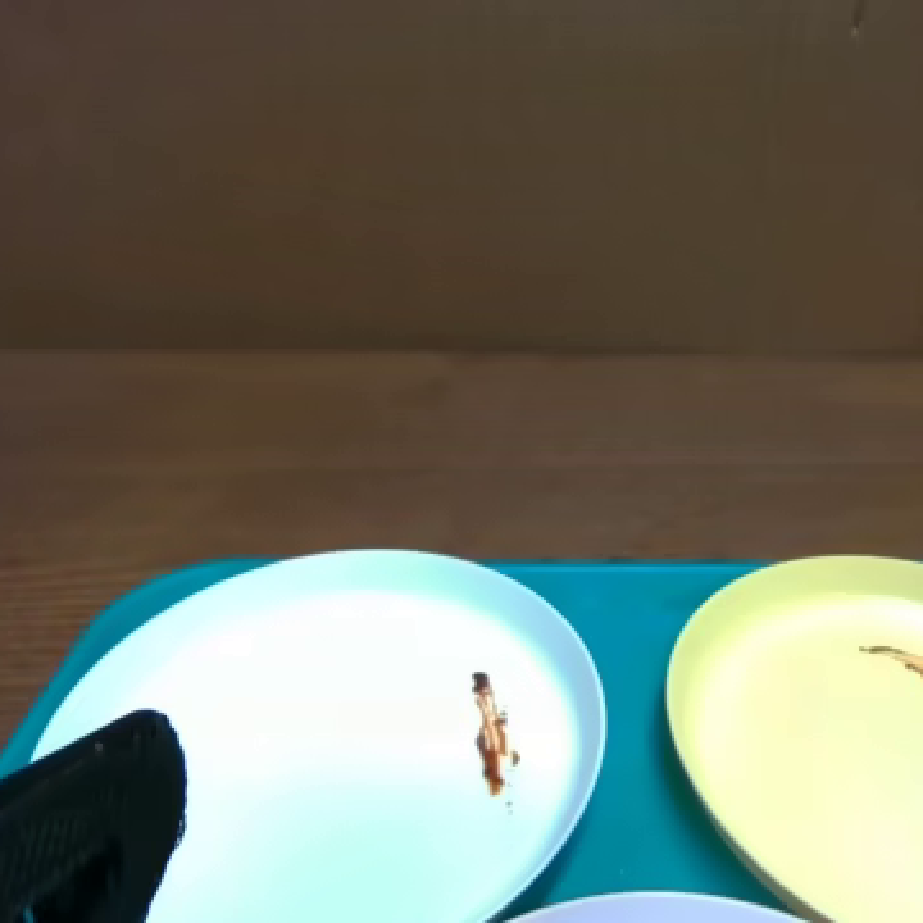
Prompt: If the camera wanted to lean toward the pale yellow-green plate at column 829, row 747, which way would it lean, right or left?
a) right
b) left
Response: a

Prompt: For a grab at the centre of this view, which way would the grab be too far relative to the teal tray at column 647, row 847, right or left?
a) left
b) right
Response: a

